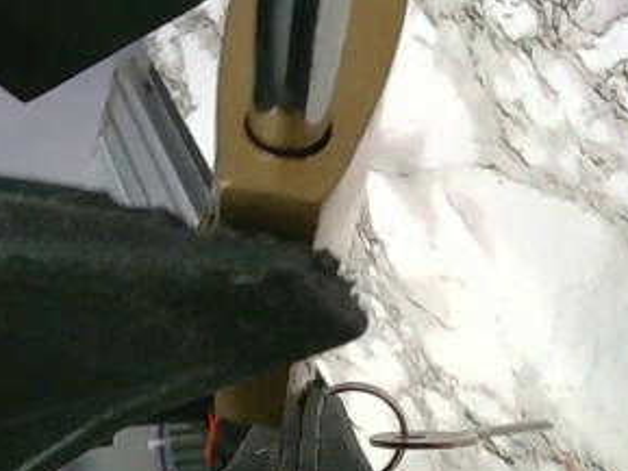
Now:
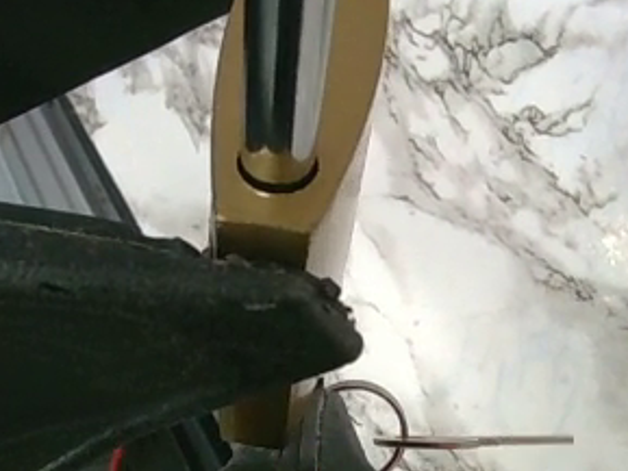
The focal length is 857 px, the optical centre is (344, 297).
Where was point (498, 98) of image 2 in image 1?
[590, 53]
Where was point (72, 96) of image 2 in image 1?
[168, 81]
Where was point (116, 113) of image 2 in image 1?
[208, 96]
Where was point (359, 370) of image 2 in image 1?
[447, 349]
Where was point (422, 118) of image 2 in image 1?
[509, 80]
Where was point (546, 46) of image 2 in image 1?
out of view
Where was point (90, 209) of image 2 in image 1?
[185, 193]
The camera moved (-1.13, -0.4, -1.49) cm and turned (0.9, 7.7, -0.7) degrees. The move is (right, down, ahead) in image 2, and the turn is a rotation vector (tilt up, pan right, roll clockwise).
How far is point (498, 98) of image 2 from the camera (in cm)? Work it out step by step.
In image 1: (590, 53)
Lens distortion: small
With the camera's turn undone = (590, 53) rotated by (-0.9, -7.7, 0.7) degrees = (471, 77)
Parallax in x = 471 - 498 = -27 px
Pixels from centre = 471 - 344 = 127 px
Depth = (focal length * move right - pixels from centre * move ahead) / parallax = (857 * (-1.13) - 127 * (-1.49)) / (-27) = (-968.41 - (-189.23)) / (-27) = -779.18 / (-27) = 28.9 cm
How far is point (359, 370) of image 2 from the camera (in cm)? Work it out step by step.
In image 1: (447, 349)
Lens distortion: small
With the camera's turn undone = (447, 349) rotated by (-0.9, -7.7, 0.7) degrees = (331, 363)
Parallax in x = 331 - 359 = -28 px
Pixels from centre = 331 - 344 = -13 px
Depth = (focal length * move right - pixels from centre * move ahead) / parallax = (857 * (-1.13) - (-13) * (-1.49)) / (-28) = (-968.41 - 19.37) / (-28) = -987.78 / (-28) = 35.3 cm
